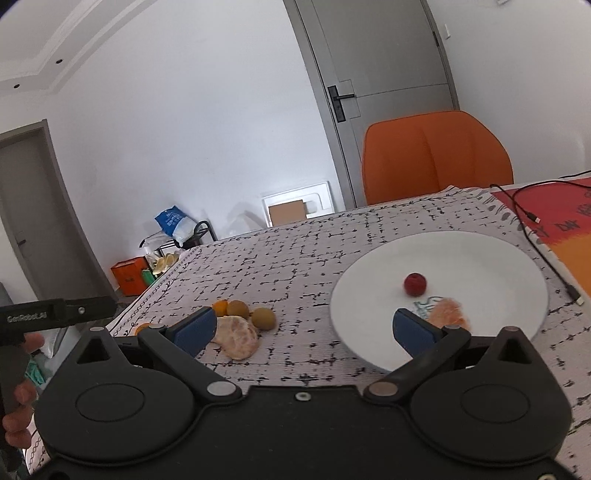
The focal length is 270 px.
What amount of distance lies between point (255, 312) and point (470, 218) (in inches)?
13.69

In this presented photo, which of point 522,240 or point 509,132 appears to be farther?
point 509,132

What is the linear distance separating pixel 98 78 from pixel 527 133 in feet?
9.700

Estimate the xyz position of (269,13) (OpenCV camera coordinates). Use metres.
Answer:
(-0.220, -1.471, 1.296)

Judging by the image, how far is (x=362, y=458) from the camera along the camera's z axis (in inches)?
1.44

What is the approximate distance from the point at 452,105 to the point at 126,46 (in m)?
2.462

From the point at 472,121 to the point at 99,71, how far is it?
266.7 centimetres

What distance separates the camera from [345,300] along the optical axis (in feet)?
0.846

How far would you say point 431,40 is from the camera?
48.41 inches

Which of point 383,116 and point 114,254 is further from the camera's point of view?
point 114,254

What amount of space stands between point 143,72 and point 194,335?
2.280 metres

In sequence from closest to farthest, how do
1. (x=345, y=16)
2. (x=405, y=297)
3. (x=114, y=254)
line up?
1. (x=405, y=297)
2. (x=345, y=16)
3. (x=114, y=254)

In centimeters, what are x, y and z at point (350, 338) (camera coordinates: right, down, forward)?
(3.8, 7.6, 21.1)

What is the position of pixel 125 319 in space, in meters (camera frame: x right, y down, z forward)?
(-0.316, 0.135, 0.402)

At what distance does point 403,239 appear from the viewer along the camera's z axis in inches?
12.38

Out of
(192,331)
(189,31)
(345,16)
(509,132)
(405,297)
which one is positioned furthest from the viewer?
(189,31)

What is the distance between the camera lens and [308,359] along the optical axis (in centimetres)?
24.2

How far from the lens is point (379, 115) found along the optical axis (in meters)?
1.514

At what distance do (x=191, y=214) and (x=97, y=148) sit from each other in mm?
1151

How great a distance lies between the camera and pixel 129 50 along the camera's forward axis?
1.441 metres

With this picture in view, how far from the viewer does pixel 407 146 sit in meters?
0.727

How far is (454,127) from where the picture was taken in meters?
0.700

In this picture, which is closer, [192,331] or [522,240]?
[192,331]
